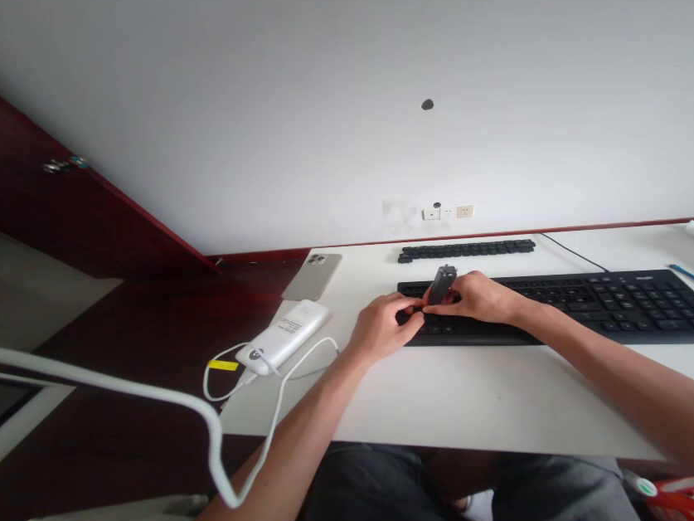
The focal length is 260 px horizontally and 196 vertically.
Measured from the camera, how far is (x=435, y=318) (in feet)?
1.18

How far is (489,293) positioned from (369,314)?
0.17 m

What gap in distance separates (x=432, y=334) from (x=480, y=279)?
125 mm

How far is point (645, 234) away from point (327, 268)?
638mm

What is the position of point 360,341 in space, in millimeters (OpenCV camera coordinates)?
(19, 142, 340)

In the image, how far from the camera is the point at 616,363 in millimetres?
206

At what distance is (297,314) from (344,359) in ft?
0.49

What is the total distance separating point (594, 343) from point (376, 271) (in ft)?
1.21

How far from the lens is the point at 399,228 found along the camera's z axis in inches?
58.39

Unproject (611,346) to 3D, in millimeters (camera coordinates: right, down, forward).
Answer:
(280, 120, 224)

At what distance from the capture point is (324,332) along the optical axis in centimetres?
43.0

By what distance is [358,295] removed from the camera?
483 millimetres

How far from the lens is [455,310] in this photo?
0.32 m

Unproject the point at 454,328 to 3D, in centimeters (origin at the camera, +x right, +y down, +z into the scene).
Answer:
(15.4, 13.0, 34.6)

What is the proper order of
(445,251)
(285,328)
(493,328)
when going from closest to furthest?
1. (493,328)
2. (285,328)
3. (445,251)

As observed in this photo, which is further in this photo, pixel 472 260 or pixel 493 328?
pixel 472 260

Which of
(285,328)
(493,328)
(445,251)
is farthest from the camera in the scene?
(445,251)

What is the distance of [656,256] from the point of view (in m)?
0.35

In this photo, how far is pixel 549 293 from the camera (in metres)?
0.35

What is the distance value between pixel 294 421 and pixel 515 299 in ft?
1.03

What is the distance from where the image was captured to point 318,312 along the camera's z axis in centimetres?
44.1

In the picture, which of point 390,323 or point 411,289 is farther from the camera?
point 411,289

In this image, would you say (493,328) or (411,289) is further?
(411,289)
